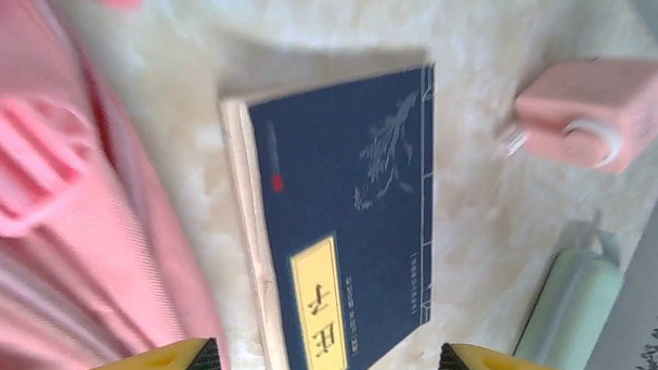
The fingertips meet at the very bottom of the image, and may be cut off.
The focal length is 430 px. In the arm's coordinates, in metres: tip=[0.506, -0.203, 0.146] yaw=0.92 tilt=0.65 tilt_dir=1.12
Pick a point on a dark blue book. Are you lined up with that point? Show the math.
Dark blue book: pixel (339, 196)
Spot straight below the gripper: (169, 216)
Gap right in the picture: about 0.086 m
Gap up in the picture: about -0.006 m (as if seen from straight overhead; perspective puts the point's pixel above the landing spot)
Picture right, in the arm's axes = (cos(yaw), sin(yaw)) = (cos(0.92), sin(0.92)) = (0.606, 0.796)
Picture up, in the arm's axes = (-sin(yaw), cos(yaw)) = (-0.796, 0.606)
Move = gap right * picture right + gap up * picture up = 0.086 * (0.606, 0.796) + (-0.006) * (-0.796, 0.606) = (0.057, 0.065) m
Target = tip + move = (0.506, -0.203) + (0.057, 0.065) = (0.563, -0.138) m
Distance to move = sqrt(0.057^2 + 0.065^2) = 0.086 m
Lined up (within 0.02 m)? 0.086 >= 0.02, so no
